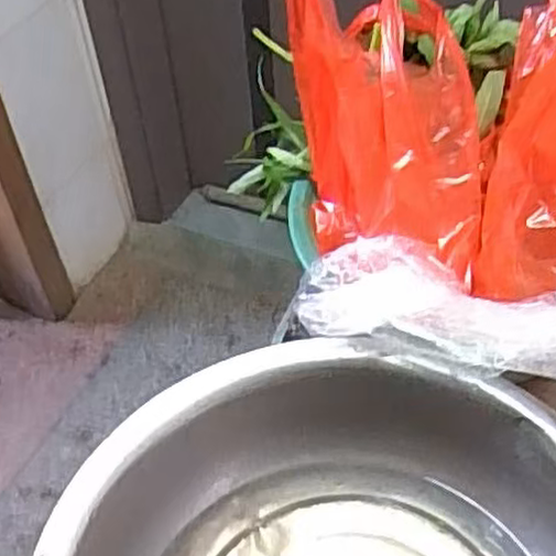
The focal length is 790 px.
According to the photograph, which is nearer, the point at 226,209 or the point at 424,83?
the point at 424,83

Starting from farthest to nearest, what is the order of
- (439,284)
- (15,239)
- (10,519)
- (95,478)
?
(15,239), (10,519), (439,284), (95,478)

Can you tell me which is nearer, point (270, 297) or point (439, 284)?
point (439, 284)

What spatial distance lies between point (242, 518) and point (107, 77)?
47.02 inches

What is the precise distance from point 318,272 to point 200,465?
192 mm

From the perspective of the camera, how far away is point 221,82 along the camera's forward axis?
61.56 inches

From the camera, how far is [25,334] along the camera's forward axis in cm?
153.7

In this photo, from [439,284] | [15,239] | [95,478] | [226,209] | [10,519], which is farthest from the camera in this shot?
[226,209]

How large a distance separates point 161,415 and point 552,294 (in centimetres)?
32.8

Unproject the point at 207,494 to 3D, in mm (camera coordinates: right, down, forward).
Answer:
(-60, 183, 657)

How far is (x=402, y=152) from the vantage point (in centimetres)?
68.7

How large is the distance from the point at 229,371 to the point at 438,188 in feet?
0.791

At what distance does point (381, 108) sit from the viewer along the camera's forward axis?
0.694 metres

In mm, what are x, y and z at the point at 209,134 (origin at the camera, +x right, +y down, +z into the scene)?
(-146, -305, 1728)

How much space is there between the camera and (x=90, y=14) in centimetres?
149.9

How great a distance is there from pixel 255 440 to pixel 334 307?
0.138m

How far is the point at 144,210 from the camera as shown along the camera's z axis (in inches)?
78.39

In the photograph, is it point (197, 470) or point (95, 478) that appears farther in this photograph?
point (197, 470)

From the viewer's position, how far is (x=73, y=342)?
1.508m

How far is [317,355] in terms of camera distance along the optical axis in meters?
0.638

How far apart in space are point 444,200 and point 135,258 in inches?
39.91

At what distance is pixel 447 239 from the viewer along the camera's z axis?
675mm

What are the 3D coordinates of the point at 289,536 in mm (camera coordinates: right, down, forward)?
(9, 217, 648)
